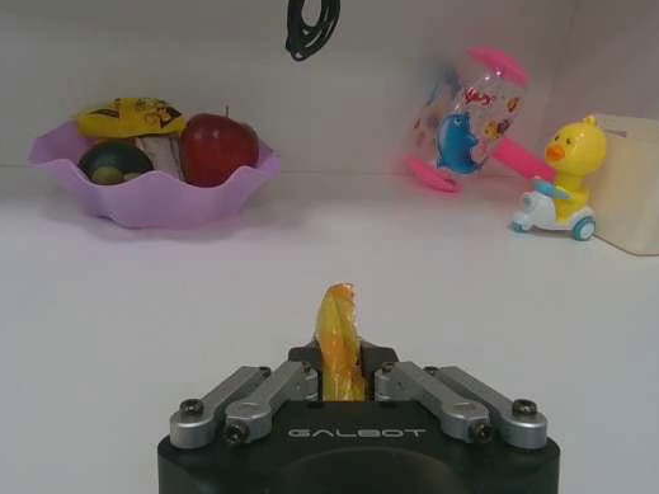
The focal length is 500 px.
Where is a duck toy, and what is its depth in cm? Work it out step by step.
Pixel: (554, 207)
Endpoints: (552, 230), (568, 124)
Span in pixels = sqrt((568 - 552)^2 + (230 - 124)^2) = 107 px
Real span: about 10.7 cm
Depth = focal length * real span / span in pixels = 500 * 10.7 / 107 = 50.0 cm
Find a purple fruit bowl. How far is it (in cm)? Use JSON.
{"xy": [153, 201], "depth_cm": 38.6}
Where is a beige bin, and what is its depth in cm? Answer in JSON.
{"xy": [658, 186], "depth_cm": 47.2}
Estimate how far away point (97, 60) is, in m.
0.515
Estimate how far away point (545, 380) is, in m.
0.296
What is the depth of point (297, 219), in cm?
48.5
